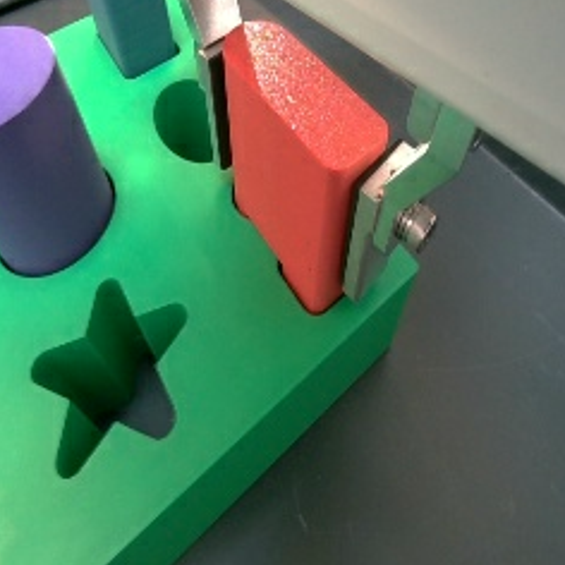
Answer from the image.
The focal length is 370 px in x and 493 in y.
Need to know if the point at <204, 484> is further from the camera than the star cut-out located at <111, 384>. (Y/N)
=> N
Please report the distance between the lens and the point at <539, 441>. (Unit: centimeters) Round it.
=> 17 cm
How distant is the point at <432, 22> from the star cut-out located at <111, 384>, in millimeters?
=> 155 mm
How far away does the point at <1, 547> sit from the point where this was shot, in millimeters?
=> 108 mm
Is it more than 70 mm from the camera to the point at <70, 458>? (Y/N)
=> Y
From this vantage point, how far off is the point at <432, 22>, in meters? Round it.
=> 0.07 m
